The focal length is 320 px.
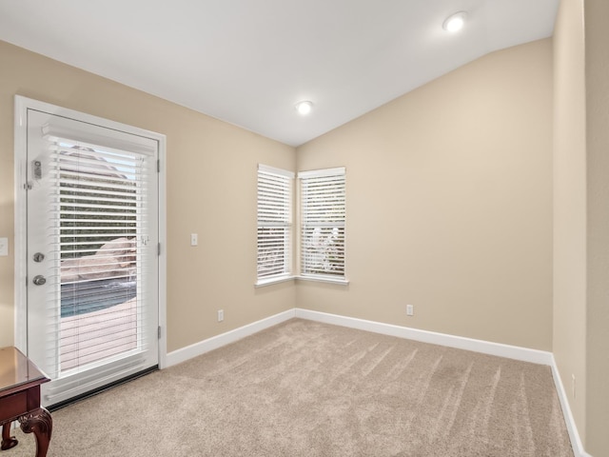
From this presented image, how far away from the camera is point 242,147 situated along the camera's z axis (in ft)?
12.1

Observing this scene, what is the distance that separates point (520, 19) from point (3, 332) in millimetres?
4544

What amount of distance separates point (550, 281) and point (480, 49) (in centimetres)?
234

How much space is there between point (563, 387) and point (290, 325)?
2796 mm

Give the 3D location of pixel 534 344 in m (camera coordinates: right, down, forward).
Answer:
(2.20, 1.11, 3.02)

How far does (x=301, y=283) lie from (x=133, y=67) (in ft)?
10.4

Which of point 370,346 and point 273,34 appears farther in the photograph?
point 370,346

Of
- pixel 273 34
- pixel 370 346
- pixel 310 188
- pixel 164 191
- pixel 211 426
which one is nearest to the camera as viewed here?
pixel 211 426

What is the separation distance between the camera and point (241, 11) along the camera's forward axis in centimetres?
214

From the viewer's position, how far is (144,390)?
2.48 metres

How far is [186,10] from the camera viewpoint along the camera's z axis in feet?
6.68

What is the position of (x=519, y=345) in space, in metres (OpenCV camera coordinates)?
(2.09, 1.14, 3.08)

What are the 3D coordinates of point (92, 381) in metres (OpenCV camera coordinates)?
(-1.61, 1.16, 2.40)

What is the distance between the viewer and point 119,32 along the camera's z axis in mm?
2088

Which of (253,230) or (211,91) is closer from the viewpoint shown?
(211,91)

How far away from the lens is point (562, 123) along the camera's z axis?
2.42 m

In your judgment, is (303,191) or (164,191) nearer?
(164,191)

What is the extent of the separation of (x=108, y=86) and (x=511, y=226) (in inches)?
149

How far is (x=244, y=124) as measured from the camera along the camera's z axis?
3615mm

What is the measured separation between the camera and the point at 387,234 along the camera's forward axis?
12.5 ft

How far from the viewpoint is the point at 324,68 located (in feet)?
9.53

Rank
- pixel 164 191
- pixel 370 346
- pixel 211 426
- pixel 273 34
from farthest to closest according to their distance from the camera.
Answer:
pixel 370 346
pixel 164 191
pixel 273 34
pixel 211 426

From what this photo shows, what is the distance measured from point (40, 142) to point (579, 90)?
3377 millimetres
